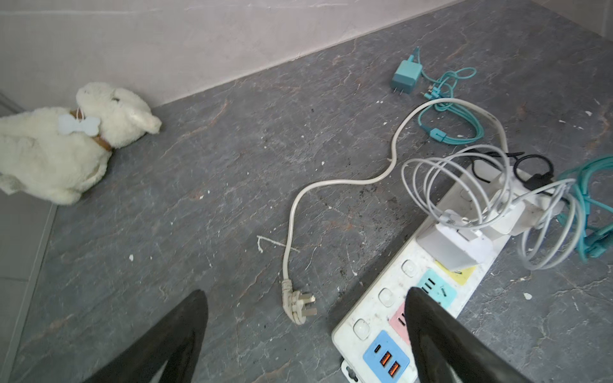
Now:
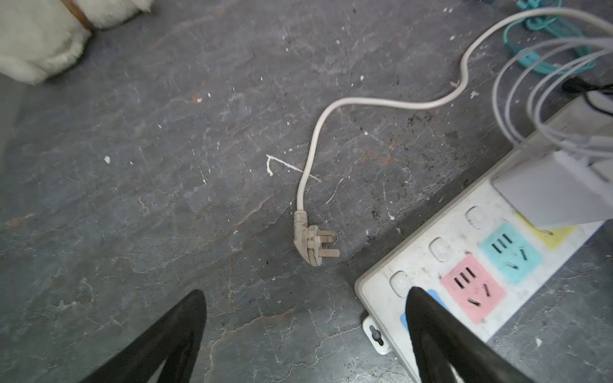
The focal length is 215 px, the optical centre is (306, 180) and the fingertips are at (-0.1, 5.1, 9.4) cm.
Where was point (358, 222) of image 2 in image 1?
[330, 281]
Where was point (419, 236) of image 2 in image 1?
[371, 289]
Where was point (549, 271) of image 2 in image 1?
[462, 302]
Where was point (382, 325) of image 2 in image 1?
[351, 364]
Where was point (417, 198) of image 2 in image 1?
[372, 255]
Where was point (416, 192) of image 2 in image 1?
[371, 250]
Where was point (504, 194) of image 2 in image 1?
[425, 248]
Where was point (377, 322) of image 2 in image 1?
[348, 363]
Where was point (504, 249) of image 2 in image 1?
[430, 290]
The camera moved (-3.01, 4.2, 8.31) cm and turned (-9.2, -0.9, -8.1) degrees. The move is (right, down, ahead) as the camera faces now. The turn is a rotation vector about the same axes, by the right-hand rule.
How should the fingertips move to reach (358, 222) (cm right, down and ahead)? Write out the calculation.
Match in image 1: (330, 281)
Lens distortion: small
Corrected for the turn = (330, 281) rotated by (9.2, 0.9, 8.1) degrees = (321, 244)
Parallax in x = 321 - 358 = -37 px
Pixels from centre = 321 - 306 = 15 px
Depth = (focal length * move right - pixels from centre * move ahead) / parallax = (215 * (-3.01) - 15 * 8.31) / (-37) = (-647.15 - 124.65) / (-37) = -771.8 / (-37) = 20.9 cm
Right of the camera ~ 5.0 cm
Down from the camera ~ 3.8 cm
Offset = (right, down, depth) - fingertips = (5.0, 3.8, 20.9) - (-0.1, 5.1, 9.4) = (5.1, -1.3, 11.5) cm
Between the fingers? no
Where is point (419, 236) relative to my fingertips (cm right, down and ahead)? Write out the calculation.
Match in image 1: (371, 289)
Lens distortion: small
Corrected for the turn = (371, 289) rotated by (9.2, 0.9, 8.1) degrees = (358, 257)
Parallax in x = 358 - 419 = -61 px
Pixels from centre = 358 - 306 = 52 px
Depth = (focal length * move right - pixels from centre * move ahead) / parallax = (215 * (-3.01) - 52 * 8.31) / (-61) = (-647.15 - 432.12) / (-61) = -1079.27 / (-61) = 17.7 cm
Right of the camera ~ 9.3 cm
Down from the camera ~ 4.3 cm
Offset = (right, down, depth) - fingertips = (9.3, 4.3, 17.7) - (-0.1, 5.1, 9.4) = (9.4, -0.8, 8.3) cm
Between the fingers? no
